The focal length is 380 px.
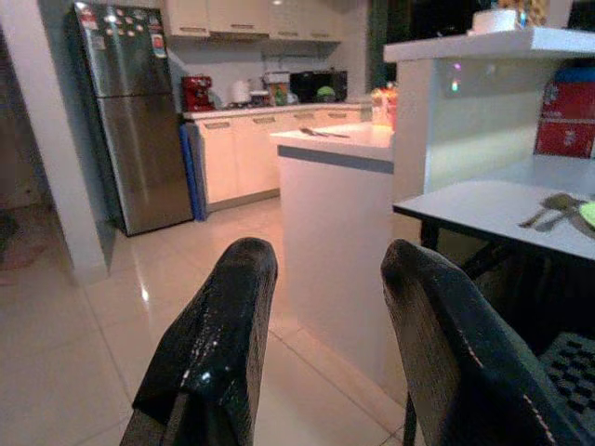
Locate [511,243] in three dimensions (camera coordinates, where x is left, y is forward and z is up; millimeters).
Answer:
(-319, 571, -33)

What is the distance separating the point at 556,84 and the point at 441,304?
1244 millimetres

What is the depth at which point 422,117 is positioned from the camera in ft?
2.675

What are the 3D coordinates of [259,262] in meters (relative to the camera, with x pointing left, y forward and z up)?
(0.009, 0.081, -0.009)

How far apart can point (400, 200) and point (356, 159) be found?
0.173 meters

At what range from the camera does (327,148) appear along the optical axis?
107.8cm

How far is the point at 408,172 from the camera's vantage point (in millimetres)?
879

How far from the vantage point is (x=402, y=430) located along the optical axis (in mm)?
1008

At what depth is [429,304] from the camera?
0.071m

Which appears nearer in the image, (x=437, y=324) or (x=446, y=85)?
(x=437, y=324)

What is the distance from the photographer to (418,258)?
85mm

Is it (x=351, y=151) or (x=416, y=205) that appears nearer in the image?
(x=416, y=205)

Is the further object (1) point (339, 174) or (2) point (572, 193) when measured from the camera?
(1) point (339, 174)

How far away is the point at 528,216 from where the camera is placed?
645mm

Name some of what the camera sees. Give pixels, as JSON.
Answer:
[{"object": "steel fridge", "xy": [134, 111]}]

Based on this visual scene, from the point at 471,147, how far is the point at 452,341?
96.3 cm

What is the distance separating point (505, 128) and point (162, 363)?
3.635 feet

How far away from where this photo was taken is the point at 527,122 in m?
1.040
